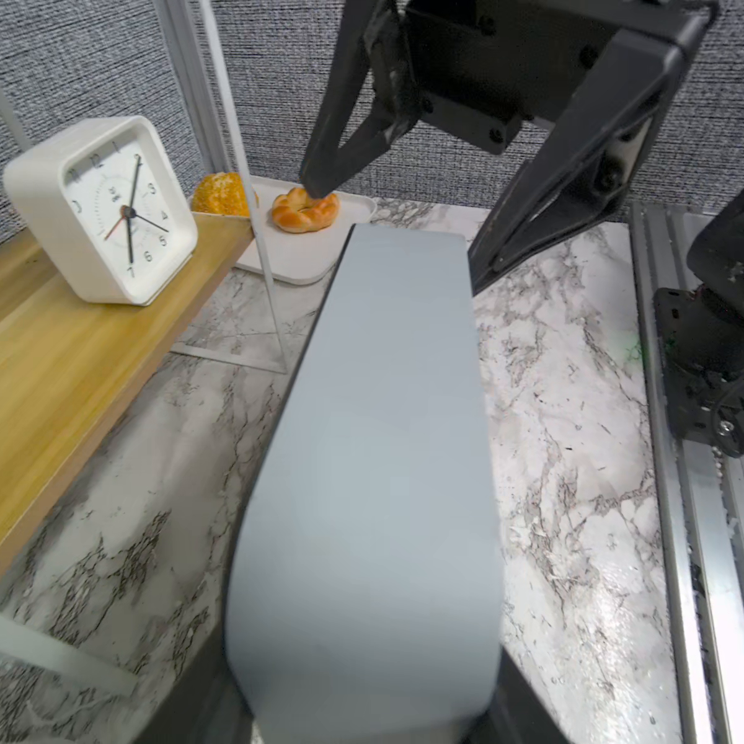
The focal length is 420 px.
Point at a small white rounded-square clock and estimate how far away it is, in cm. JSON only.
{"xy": [92, 190], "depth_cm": 23.2}
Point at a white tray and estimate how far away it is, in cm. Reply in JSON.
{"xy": [303, 254], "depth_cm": 57.4}
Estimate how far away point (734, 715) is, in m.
0.247
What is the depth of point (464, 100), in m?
0.182
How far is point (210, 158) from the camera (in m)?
0.803
